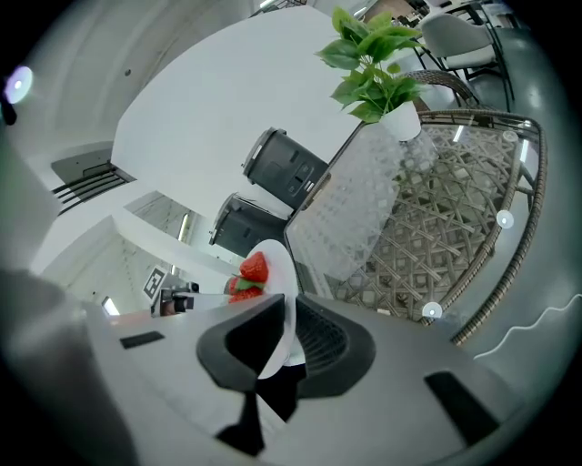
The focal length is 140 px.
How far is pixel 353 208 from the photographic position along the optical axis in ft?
1.17

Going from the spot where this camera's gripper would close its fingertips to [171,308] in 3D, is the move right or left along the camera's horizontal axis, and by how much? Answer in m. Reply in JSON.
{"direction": "left", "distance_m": 0.186}

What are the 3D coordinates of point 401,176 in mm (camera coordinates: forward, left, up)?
(255, -258, 126)

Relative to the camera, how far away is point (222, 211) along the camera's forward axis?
1.36 m

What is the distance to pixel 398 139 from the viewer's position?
10.71 inches

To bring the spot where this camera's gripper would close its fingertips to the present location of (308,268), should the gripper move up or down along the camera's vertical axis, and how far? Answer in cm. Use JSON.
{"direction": "down", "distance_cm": 6.1}

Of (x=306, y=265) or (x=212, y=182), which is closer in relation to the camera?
(x=306, y=265)

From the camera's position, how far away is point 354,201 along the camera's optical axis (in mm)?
365

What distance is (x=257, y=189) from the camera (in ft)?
5.70

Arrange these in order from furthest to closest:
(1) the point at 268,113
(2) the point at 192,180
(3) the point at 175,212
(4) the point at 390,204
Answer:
(3) the point at 175,212, (2) the point at 192,180, (1) the point at 268,113, (4) the point at 390,204

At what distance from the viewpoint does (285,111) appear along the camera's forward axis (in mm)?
1199

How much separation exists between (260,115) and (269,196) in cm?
98.3

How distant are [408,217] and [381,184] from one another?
129 mm

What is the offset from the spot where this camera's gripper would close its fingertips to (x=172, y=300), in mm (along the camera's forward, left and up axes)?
(65, 189, -64)

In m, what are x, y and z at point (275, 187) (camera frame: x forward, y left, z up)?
(1.329, 0.141, 0.424)

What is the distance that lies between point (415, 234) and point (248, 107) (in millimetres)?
1781

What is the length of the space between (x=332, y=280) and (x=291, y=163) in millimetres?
1170

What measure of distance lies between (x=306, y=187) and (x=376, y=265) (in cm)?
119.9

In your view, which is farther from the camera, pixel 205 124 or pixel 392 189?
pixel 205 124

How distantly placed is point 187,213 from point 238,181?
339.2cm

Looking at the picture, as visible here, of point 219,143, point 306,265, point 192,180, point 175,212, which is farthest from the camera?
point 175,212

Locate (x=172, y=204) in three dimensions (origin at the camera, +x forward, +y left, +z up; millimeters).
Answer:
(3111, 3287, 729)

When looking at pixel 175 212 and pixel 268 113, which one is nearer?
pixel 268 113

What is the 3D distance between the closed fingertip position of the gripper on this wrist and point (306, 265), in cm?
31.8

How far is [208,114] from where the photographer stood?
1157 mm

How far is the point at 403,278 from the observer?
0.18m

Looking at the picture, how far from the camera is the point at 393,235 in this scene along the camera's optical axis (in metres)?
0.23
